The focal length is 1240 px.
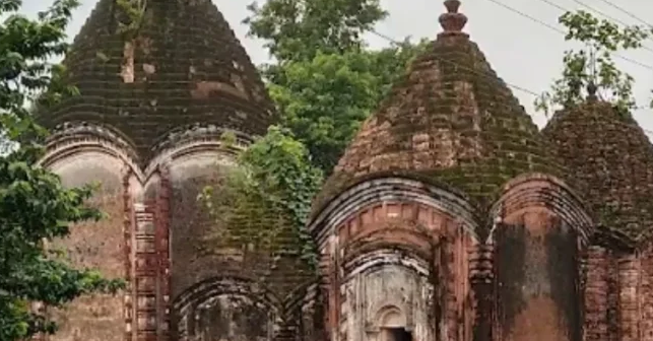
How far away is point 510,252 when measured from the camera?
1320 centimetres

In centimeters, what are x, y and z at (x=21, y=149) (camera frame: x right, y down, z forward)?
(-239, -16, 986)

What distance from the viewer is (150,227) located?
17047 millimetres

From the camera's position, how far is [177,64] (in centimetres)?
1786

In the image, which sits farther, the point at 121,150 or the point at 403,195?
the point at 121,150

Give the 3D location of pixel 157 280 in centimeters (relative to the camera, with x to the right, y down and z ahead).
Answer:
(-229, 150, 1698)

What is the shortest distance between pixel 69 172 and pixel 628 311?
777 cm

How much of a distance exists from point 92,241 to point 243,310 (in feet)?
10.2

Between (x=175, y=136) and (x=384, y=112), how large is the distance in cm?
420

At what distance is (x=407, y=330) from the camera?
1313cm

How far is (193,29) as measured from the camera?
1821 centimetres

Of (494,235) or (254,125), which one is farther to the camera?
(254,125)

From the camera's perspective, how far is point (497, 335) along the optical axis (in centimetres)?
1288

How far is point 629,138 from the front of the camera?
1679cm

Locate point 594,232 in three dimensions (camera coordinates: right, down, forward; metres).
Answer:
(3.26, 0.76, 15.00)

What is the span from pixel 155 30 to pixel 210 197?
2750 millimetres

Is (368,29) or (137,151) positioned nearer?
(137,151)

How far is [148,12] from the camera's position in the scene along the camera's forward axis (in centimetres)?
1818

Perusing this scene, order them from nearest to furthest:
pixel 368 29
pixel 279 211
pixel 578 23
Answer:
pixel 279 211
pixel 578 23
pixel 368 29

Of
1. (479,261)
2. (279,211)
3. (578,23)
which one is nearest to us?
(479,261)

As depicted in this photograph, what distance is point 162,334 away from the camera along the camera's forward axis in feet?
54.9

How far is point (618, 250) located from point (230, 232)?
16.3ft

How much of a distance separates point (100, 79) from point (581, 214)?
7116mm
